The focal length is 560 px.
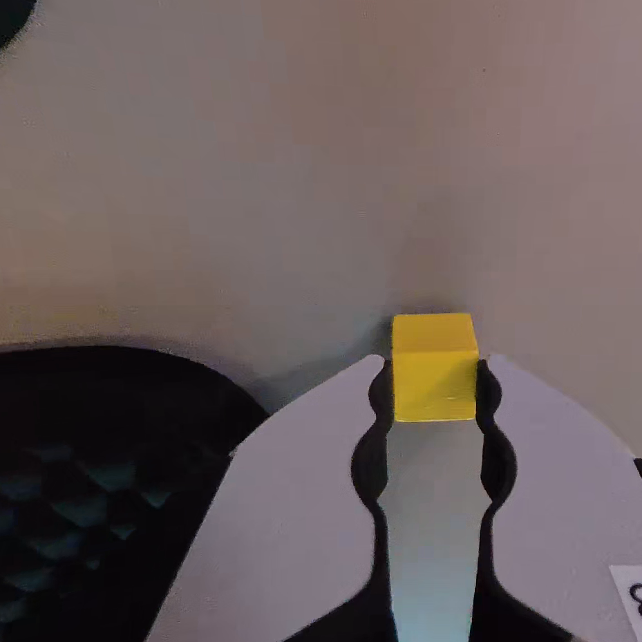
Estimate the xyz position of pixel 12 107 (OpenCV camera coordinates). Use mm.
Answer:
(-59, -41, 138)

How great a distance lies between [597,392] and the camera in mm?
153

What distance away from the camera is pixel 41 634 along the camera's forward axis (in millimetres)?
70

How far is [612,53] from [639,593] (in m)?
0.11

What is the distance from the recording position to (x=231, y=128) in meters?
0.14

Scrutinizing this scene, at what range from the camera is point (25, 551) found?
16.4cm

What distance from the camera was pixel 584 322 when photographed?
14.4 centimetres

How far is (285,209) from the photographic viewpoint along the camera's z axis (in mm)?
141

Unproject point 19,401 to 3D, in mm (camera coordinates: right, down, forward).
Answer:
(-70, 22, 153)

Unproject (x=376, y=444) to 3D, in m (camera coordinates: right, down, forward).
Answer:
(0.011, 0.024, 0.102)

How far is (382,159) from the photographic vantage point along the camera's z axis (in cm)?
13.4

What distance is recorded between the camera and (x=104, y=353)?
15.6 centimetres

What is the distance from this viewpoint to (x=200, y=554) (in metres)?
0.08
